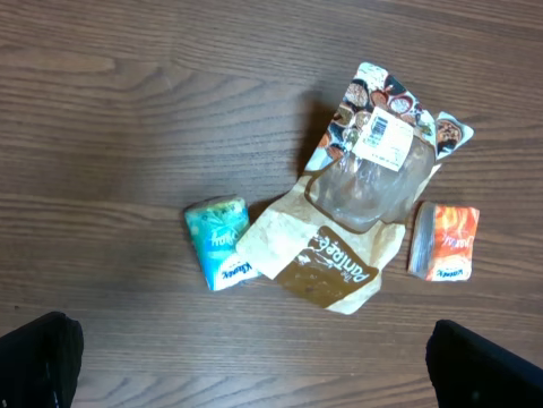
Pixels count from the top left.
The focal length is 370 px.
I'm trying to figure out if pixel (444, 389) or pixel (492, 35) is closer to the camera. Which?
pixel (444, 389)
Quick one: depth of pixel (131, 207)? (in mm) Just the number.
319
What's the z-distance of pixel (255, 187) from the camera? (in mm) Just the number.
343
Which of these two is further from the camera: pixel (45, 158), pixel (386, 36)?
pixel (386, 36)
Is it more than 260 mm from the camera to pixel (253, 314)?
Yep
